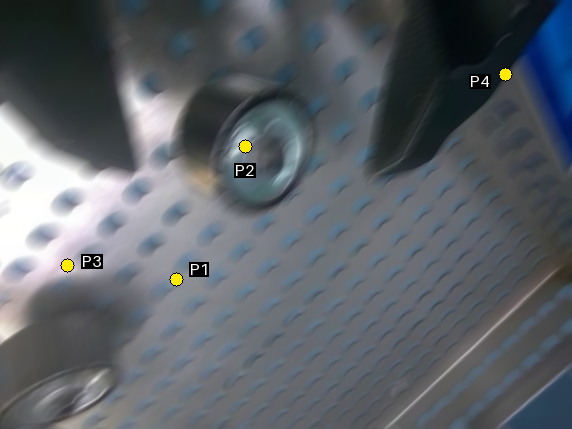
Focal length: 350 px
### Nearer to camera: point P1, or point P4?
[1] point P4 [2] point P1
1

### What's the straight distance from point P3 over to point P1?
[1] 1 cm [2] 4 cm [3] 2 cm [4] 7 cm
2

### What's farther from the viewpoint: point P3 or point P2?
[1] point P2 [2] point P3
2

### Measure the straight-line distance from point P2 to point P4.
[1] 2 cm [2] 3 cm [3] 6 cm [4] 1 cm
3

